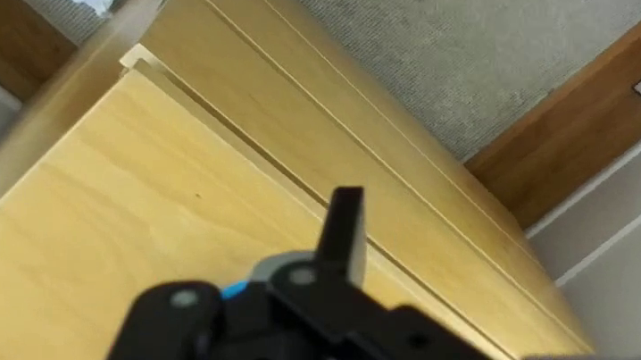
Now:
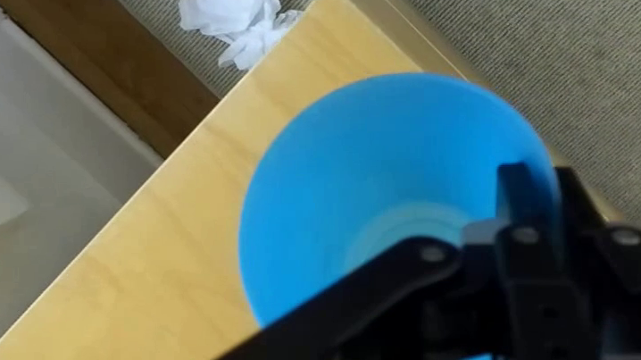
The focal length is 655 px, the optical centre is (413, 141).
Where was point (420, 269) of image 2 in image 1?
on the gripper
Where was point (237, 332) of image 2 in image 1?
[80, 302]
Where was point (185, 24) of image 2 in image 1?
out of view
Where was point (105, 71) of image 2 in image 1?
out of view
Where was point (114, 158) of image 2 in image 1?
out of view
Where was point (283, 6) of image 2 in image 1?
out of view
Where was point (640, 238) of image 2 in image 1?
on the gripper
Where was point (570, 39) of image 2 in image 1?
out of view
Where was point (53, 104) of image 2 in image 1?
out of view
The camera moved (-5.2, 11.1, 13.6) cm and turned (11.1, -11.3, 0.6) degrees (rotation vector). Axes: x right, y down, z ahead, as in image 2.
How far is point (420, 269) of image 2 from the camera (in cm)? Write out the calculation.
In image 1: it moves with the camera, so can't triangulate
Estimated depth ≈ 11.5 cm
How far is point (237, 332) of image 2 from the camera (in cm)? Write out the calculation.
In image 1: (80, 302)
Lens distortion: small
With the camera's turn undone = (80, 302) rotated by (-11.1, 11.3, -0.6) degrees = (216, 430)
Shift in y = 430 - 332 = 98 px
Pixels from centre = 430 - 141 = 289 px
Depth = (focal length · move down - pixels from centre · move ahead) / shift = (655 · 11.1 - 289 · 13.6) / 98 = (7270.5 - 3930.4) / 98 = 3340.1 / 98 = 34.1 cm
